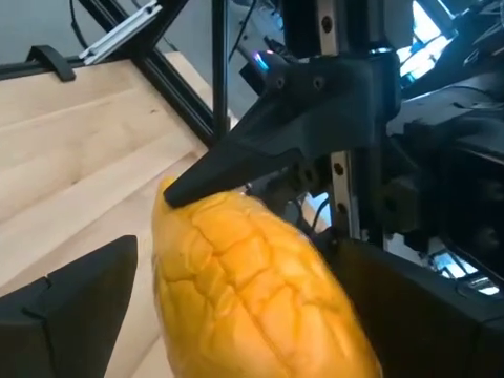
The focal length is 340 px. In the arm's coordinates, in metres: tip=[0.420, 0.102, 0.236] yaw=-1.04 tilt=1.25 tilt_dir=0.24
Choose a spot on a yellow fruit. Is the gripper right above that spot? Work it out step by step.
Yellow fruit: at (259, 321)
Where the gripper would land: (246, 248)
Error right in the image ≈ -0.008 m (measured parallel to the ground, though from here the point appears right of the landing spot)
Error up in the image ≈ -0.029 m
Image right, in the arm's axes = (cos(yaw), sin(yaw)) = (cos(-1.04), sin(-1.04)) = (0.506, -0.862)
Image up, in the arm's axes = (-sin(yaw), cos(yaw)) = (0.862, 0.506)
Move = error right * image right + error up * image up = -0.008 * (0.506, -0.862) + (-0.029) * (0.862, 0.506) = (-0.029, -0.008) m
Target = tip + move = (0.420, 0.102) + (-0.029, -0.008) = (0.391, 0.094) m
Length of the move = sqrt((-0.029)^2 + (-0.008)^2) = 0.030 m
Lined up (within 0.02 m)? 0.030 >= 0.02, so no
